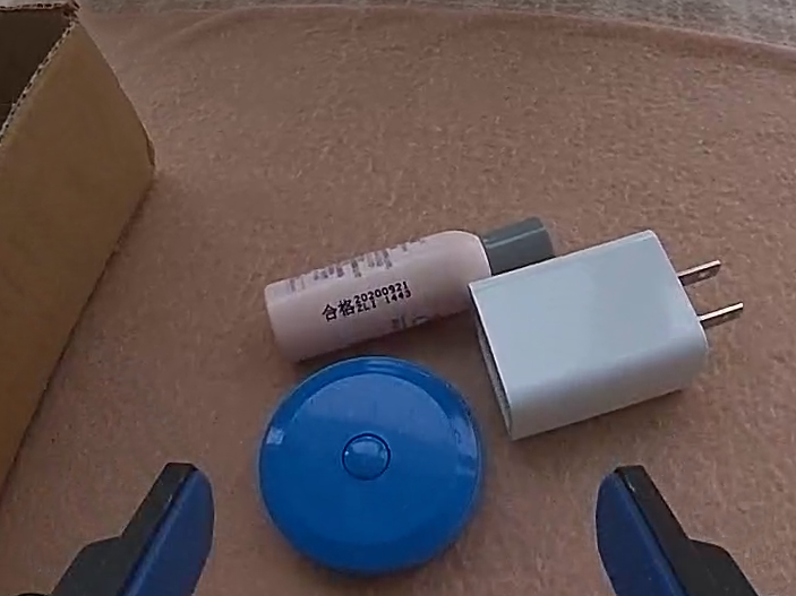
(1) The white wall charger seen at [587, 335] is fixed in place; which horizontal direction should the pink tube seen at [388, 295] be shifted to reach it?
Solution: right
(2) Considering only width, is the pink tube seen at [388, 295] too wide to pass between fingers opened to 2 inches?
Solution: nope
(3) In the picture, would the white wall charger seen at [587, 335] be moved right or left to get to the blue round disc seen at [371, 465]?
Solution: left
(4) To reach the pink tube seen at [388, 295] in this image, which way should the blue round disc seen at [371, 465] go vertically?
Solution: up
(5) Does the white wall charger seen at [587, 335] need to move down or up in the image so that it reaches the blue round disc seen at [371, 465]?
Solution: down
